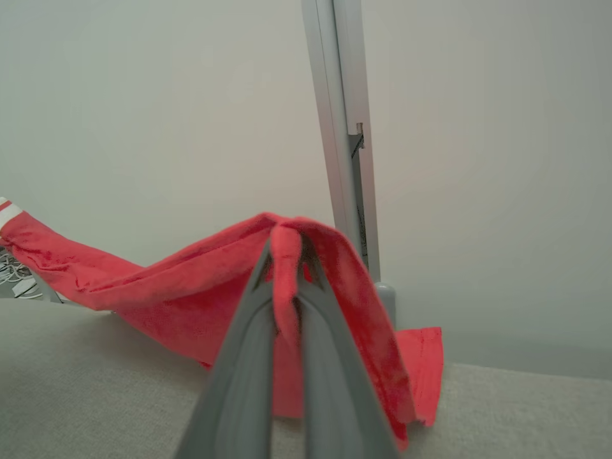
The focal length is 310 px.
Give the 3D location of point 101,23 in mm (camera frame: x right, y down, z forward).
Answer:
(-310, -311, 442)

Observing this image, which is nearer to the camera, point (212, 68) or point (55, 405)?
point (55, 405)

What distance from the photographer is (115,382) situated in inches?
10.39

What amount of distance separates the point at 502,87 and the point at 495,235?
0.183m

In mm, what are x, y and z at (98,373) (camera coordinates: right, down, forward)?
(-192, 133, 276)

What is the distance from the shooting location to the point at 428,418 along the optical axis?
213 millimetres

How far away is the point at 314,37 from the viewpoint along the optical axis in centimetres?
37.5

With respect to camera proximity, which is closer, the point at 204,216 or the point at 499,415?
the point at 499,415

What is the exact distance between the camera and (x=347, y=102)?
0.395m

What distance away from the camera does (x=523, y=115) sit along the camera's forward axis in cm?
34.3

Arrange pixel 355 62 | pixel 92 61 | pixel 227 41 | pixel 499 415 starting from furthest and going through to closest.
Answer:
pixel 92 61, pixel 227 41, pixel 355 62, pixel 499 415

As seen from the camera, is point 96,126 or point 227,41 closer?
point 227,41

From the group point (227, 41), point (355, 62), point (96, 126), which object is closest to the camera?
point (355, 62)

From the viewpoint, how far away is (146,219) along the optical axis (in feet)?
1.976

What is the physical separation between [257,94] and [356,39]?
0.480 feet

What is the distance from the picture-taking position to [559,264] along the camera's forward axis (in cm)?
40.5

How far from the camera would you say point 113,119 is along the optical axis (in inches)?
20.32

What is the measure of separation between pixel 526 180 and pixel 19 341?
61.9cm

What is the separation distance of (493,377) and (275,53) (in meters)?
0.415

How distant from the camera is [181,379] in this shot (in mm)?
260

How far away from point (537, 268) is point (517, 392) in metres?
0.251

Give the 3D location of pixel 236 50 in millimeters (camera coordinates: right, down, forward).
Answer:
(-93, -239, 404)

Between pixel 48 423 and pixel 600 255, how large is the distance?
599mm
